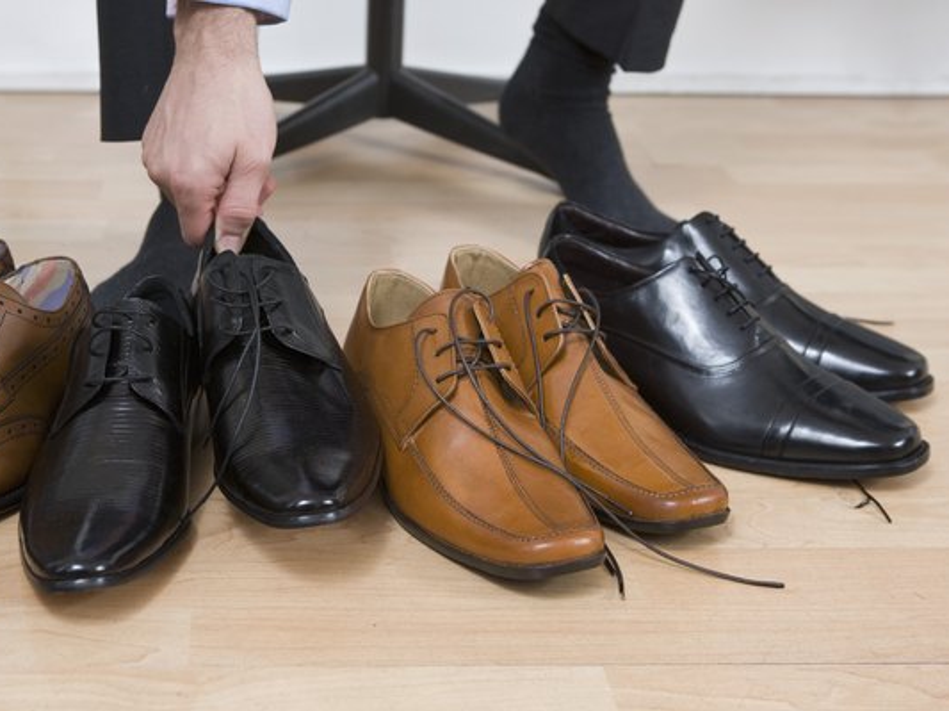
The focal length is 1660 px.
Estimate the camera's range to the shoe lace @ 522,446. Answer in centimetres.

about 98.2 centimeters

